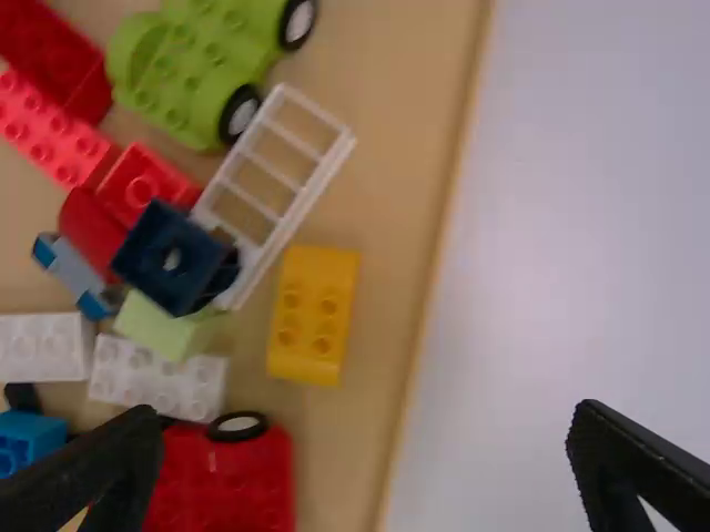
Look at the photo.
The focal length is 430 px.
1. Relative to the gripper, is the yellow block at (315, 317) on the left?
Yes.
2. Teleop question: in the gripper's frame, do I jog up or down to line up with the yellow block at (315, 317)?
Down.
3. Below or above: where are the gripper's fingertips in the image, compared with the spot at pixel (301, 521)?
Above.
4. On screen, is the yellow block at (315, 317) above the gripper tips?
Yes.
